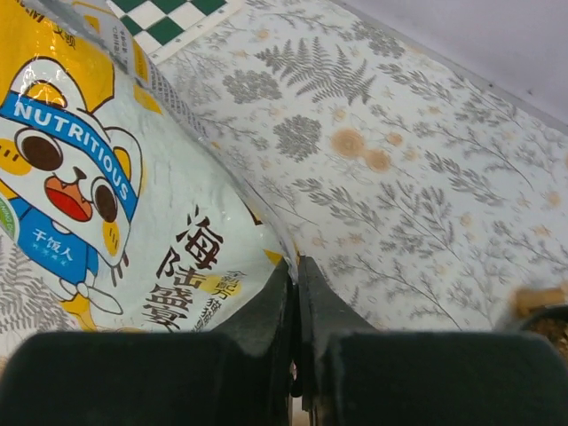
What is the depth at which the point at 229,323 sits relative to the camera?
0.083 m

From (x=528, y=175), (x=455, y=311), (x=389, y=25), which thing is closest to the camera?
(x=455, y=311)

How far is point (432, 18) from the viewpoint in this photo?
0.495m

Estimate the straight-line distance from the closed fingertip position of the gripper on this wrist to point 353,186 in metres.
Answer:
0.301

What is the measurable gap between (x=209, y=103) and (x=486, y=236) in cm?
35.9

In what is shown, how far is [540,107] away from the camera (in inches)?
19.22

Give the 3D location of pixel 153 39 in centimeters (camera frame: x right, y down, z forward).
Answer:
(-16.6, -22.3, 50.0)

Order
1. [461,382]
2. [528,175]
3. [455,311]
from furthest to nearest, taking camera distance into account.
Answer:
[528,175] → [455,311] → [461,382]

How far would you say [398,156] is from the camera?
452mm

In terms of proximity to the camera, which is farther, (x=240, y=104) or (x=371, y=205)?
(x=240, y=104)

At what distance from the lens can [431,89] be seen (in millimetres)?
489

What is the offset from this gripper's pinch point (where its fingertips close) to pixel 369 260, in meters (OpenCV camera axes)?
(0.086, 0.031, 0.258)

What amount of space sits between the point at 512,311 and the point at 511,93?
286 mm

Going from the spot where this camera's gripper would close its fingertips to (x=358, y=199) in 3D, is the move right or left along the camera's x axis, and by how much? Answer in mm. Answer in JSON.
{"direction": "right", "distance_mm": 78}

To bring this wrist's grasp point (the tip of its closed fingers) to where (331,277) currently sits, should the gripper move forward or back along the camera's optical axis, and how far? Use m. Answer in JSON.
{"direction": "forward", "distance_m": 0.250}

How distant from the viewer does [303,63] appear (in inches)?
19.54

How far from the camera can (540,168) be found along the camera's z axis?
453mm

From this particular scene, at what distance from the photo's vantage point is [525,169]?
0.451 metres

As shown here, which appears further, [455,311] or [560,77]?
[560,77]

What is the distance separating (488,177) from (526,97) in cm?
14.2

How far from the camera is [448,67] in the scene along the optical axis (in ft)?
1.649

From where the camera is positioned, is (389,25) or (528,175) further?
(389,25)

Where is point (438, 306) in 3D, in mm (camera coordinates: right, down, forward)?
(161, 97, 391)

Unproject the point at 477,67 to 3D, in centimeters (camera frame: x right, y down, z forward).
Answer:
(25.8, -19.5, 50.2)

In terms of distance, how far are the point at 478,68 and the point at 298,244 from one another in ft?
1.134
